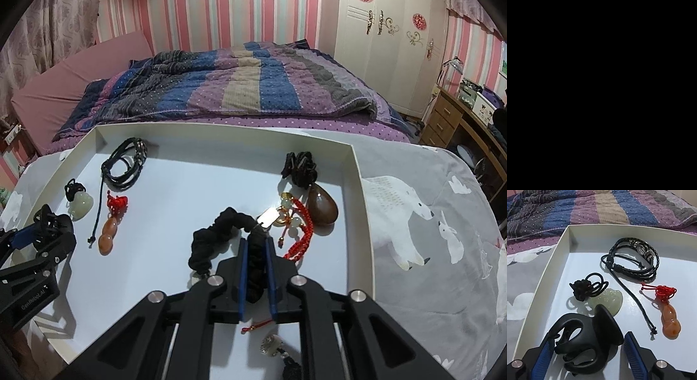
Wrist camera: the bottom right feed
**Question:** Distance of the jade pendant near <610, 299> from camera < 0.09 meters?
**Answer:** No.

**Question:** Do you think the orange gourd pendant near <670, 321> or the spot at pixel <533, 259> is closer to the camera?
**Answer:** Closer: the orange gourd pendant near <670, 321>

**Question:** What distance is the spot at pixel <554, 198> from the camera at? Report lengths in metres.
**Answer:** Depth: 1.120 meters.

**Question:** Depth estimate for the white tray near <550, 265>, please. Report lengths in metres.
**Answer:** Somewhere near 0.151 meters.

